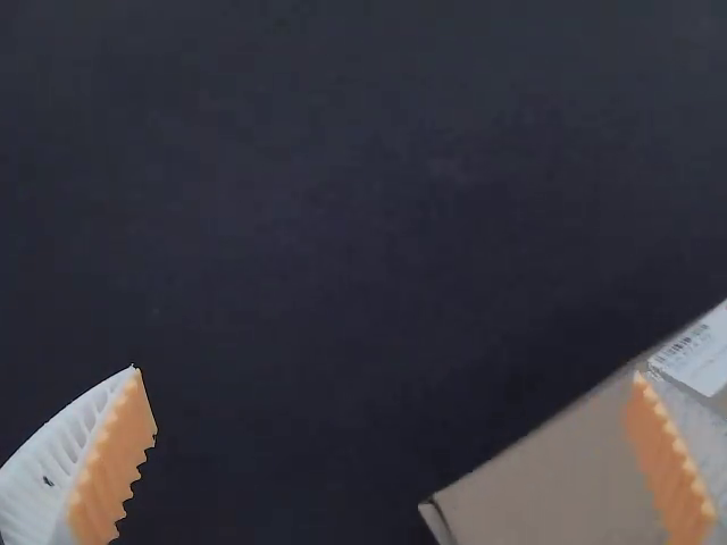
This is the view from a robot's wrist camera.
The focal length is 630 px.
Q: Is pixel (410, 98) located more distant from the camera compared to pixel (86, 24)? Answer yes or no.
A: No
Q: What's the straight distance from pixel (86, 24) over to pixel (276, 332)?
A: Approx. 352mm
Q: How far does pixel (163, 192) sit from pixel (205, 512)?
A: Approx. 200mm
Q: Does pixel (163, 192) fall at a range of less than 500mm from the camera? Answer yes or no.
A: Yes
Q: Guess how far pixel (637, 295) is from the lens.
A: Approx. 318mm
